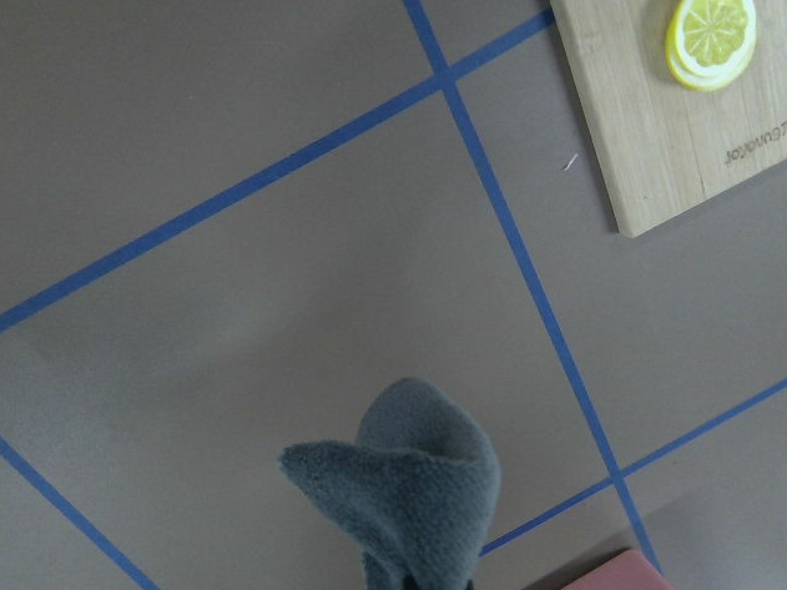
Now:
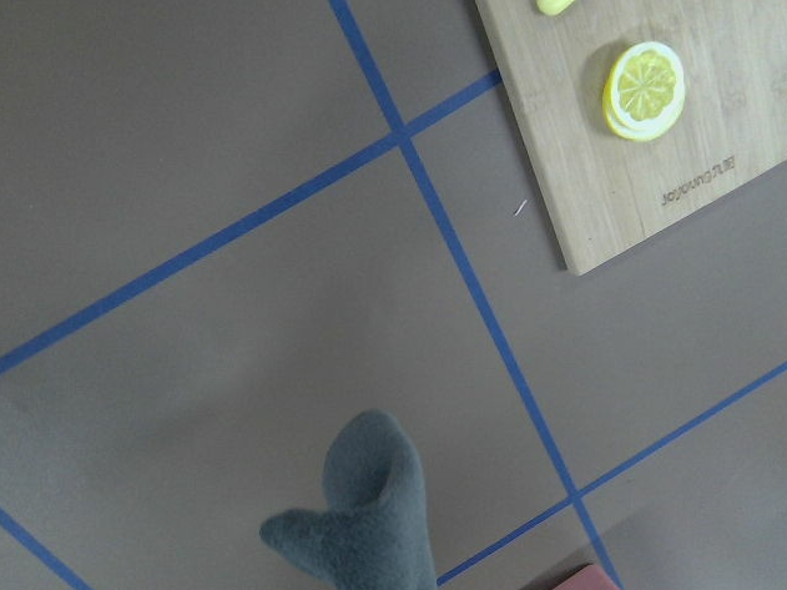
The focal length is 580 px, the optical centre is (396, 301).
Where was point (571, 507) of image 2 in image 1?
[612, 487]
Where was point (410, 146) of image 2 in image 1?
[455, 91]
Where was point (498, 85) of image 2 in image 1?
[550, 25]
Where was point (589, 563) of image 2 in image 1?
[629, 547]
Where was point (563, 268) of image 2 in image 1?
[614, 231]
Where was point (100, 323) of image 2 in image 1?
[126, 270]
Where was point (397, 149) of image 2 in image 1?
[440, 93]
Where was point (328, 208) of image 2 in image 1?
[364, 156]
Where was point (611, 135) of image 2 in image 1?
[673, 83]
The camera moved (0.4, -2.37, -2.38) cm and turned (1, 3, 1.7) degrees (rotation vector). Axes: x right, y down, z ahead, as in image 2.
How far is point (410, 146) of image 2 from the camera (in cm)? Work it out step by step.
In image 1: (455, 91)
Lens distortion: small
Without the rotation = (455, 91) rotated by (-1, -3, -1.7) degrees = (418, 102)
Shift in y = 102 - 146 = -44 px
Pixels from centre = 102 - 301 = -199 px
Depth = (focal length * move down - pixels from centre * move ahead) / shift = (580 * (-2.37) - (-199) * (-2.38)) / (-44) = (-1374.6 - 473.62) / (-44) = -1848.22 / (-44) = 42.0 cm
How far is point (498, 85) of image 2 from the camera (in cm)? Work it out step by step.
In image 1: (550, 25)
Lens distortion: small
Without the rotation = (550, 25) rotated by (-1, -3, -1.7) degrees = (509, 37)
Shift in y = 37 - 85 = -48 px
Pixels from centre = 37 - 301 = -264 px
Depth = (focal length * move down - pixels from centre * move ahead) / shift = (580 * (-2.37) - (-264) * (-2.38)) / (-48) = (-1374.6 - 628.32) / (-48) = -2002.92 / (-48) = 41.7 cm
